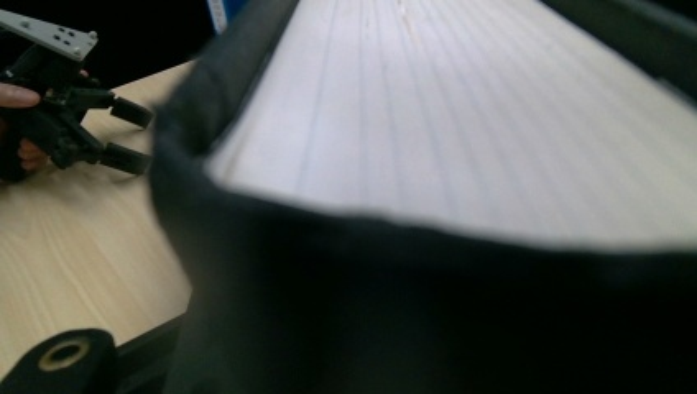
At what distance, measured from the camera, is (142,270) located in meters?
0.270

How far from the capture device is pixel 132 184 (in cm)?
34.8

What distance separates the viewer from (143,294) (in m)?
0.255

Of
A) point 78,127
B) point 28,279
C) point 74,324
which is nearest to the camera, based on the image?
point 74,324

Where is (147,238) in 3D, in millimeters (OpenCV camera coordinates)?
(-166, 34, 295)

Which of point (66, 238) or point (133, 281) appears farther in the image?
point (66, 238)

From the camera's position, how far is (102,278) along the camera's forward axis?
0.875 ft

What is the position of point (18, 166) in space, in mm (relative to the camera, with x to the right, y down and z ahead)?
(-321, -31, 346)

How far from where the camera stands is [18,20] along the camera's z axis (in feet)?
0.964

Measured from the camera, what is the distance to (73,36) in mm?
319

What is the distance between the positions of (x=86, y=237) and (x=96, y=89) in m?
0.178

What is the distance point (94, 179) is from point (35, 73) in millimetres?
104

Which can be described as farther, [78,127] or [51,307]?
[78,127]

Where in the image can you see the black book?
(459, 123)

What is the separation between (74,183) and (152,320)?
0.671 ft

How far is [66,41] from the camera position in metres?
0.312

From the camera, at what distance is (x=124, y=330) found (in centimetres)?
23.4

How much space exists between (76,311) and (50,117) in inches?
7.07
